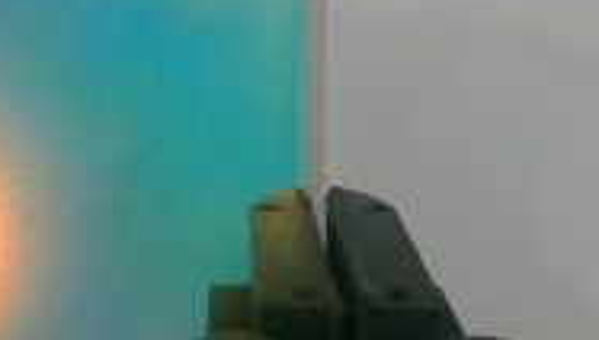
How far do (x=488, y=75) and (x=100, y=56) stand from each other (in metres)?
0.151

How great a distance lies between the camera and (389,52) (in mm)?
249

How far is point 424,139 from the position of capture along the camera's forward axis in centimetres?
23.1

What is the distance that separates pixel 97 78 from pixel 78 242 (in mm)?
31

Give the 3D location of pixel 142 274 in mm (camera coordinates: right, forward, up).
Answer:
(-29, 124, -19)

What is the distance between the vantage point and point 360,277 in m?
0.082

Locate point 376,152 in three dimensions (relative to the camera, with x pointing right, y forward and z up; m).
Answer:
(0.024, 0.228, 0.005)

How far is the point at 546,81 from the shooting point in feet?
0.796

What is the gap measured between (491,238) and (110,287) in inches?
5.07

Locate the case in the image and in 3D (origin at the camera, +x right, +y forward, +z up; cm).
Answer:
[104, 136], at (-3.7, 13.0, 0.6)

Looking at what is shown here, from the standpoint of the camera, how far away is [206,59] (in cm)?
13.0

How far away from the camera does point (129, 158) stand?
12.9 centimetres

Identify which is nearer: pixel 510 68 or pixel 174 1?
pixel 174 1

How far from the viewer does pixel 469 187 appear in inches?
8.74

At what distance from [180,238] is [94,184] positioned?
0.77 inches

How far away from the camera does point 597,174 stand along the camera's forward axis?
0.738 ft

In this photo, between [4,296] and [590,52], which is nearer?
[4,296]

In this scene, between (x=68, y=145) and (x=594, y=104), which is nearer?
(x=68, y=145)
